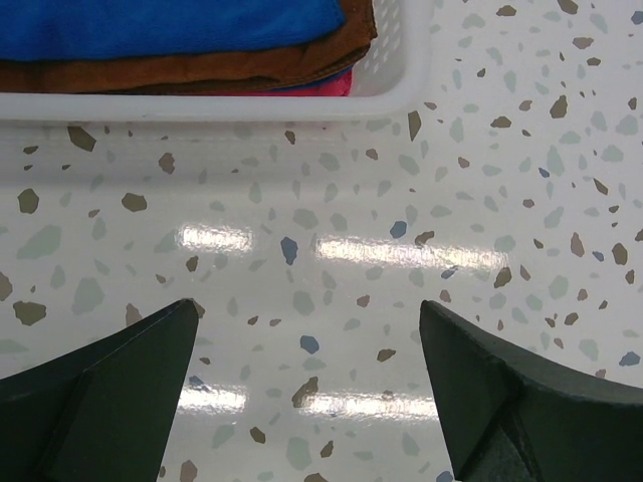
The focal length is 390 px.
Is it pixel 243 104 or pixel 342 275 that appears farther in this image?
pixel 342 275

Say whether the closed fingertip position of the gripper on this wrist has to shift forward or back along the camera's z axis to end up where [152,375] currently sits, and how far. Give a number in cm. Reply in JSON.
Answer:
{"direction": "back", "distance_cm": 3.8}

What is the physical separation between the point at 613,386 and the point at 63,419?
0.104 metres

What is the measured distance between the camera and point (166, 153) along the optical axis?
11.97 inches

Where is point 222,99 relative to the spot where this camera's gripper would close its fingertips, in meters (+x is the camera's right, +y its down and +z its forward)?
(-0.048, -0.101, 0.059)

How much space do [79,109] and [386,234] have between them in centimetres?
21.8

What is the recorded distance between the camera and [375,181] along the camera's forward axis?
0.319 metres

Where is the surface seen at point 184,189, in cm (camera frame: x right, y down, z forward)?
(-11.1, -4.3, 30.2)

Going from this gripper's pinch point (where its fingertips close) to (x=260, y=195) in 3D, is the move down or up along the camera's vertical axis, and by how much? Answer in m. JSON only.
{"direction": "up", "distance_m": 0.063}

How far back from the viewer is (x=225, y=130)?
0.311 meters

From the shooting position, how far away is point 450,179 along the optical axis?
0.326 m

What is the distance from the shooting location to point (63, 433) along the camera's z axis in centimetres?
7.3

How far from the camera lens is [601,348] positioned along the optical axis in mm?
322

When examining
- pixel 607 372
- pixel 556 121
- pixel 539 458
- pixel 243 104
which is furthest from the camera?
pixel 556 121

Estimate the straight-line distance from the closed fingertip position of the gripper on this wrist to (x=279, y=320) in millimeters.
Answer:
156

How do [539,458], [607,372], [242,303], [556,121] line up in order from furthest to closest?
[556,121] > [607,372] > [242,303] > [539,458]

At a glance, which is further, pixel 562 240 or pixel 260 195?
pixel 562 240

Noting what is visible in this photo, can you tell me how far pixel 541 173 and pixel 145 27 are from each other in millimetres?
323

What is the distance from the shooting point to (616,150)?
347mm

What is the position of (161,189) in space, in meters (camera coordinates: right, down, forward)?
(-0.128, -0.042, 0.300)

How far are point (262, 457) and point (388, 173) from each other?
23.8 cm

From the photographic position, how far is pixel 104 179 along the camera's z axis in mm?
297

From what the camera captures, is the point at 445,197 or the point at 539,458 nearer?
the point at 539,458

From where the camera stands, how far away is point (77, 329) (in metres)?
0.282

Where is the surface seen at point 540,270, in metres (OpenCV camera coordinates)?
(0.177, 0.022, 0.325)

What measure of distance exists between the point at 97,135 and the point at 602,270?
0.427 metres

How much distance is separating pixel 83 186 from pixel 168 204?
0.064 m
